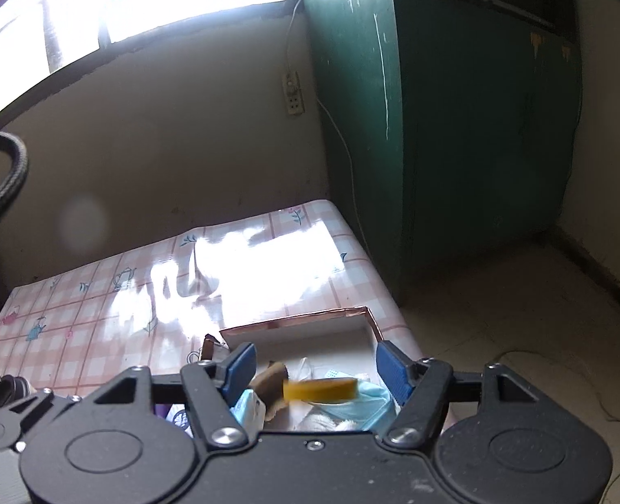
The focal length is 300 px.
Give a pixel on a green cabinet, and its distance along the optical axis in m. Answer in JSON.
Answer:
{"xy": [457, 131], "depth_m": 0.588}

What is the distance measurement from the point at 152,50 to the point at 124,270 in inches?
30.66

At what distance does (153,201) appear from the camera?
3.393 ft

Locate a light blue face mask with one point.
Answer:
(367, 402)

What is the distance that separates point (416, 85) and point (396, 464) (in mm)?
626

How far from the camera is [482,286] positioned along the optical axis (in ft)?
2.90

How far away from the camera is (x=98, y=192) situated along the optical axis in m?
0.93

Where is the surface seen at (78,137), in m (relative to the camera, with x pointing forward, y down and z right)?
(0.794, -0.431, -0.831)

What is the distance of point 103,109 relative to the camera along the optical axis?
0.79 metres

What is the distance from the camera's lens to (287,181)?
3.849 feet

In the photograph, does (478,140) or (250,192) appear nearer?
(478,140)

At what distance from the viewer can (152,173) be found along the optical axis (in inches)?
38.52

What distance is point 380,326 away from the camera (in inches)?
12.99

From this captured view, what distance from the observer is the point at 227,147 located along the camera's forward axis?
1.02 m

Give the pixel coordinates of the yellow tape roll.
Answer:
[320,390]

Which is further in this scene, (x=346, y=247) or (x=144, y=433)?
(x=346, y=247)

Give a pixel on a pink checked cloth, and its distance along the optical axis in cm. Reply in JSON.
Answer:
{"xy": [111, 298], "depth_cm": 43.6}

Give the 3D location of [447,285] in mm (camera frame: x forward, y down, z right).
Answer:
(914, 105, 447)

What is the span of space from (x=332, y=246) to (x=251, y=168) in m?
0.75

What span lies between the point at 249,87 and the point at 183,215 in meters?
0.54

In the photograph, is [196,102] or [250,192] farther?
[250,192]
